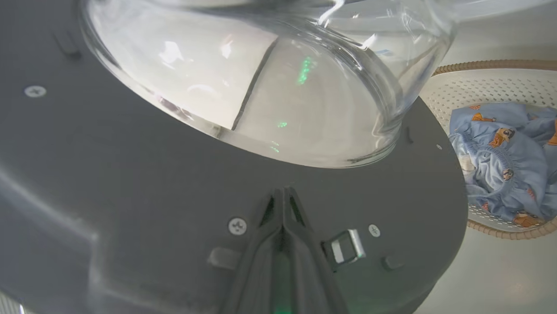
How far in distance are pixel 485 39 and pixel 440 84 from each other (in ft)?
0.412

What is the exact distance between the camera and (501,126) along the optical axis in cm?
34.1

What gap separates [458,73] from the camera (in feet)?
1.192

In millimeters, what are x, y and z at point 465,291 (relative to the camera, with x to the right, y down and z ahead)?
(360, 259, 413)

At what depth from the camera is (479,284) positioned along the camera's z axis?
0.396m

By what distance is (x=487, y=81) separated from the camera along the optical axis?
1.143 ft

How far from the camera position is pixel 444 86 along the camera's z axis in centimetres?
40.8

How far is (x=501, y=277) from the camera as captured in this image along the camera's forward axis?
366 mm

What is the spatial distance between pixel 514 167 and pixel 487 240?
0.576 feet

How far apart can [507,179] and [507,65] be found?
16.0 centimetres

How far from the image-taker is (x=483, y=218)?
1.056 ft

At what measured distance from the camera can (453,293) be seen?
432 mm

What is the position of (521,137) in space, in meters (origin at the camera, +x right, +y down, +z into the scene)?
(0.344, -0.027, 0.301)

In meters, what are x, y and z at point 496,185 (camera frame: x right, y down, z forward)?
(0.329, 0.043, 0.327)

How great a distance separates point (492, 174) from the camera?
1.083ft
